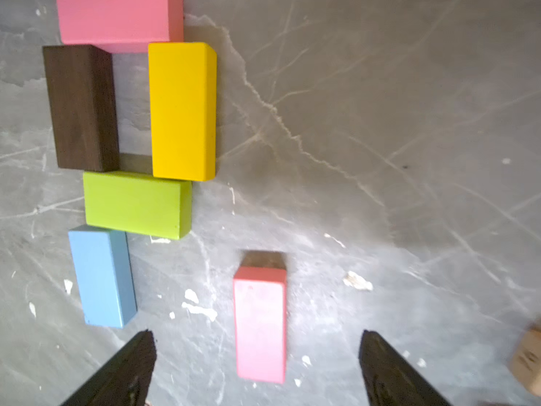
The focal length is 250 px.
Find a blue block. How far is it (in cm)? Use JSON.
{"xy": [102, 277], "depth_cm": 15.1}
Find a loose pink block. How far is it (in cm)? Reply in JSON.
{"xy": [260, 326], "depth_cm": 13.7}
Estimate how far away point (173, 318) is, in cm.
16.6
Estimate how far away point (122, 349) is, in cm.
8.0
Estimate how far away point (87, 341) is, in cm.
18.5
